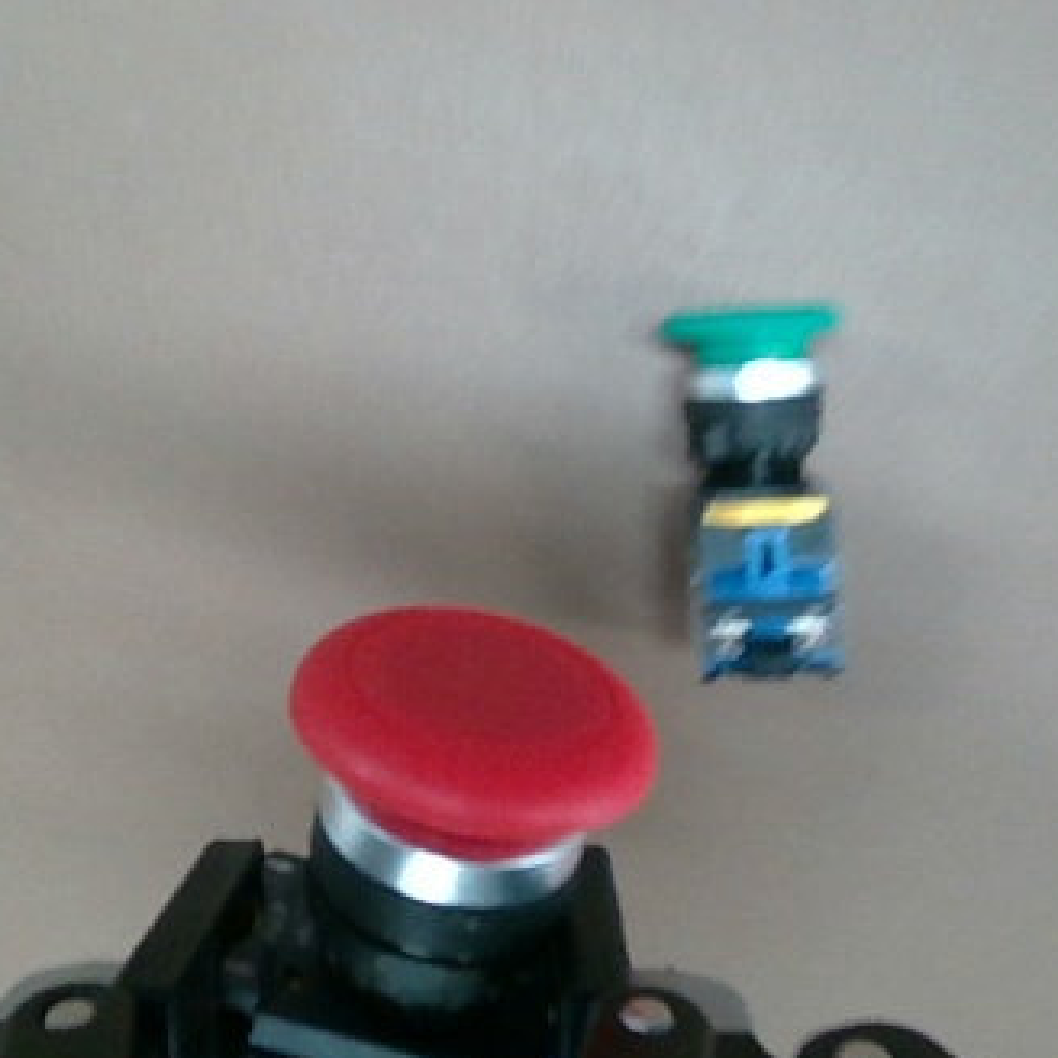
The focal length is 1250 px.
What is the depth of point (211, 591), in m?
0.305
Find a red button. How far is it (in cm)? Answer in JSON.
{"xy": [479, 737], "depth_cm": 12.6}
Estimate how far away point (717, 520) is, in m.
0.258
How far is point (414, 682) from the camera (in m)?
0.133
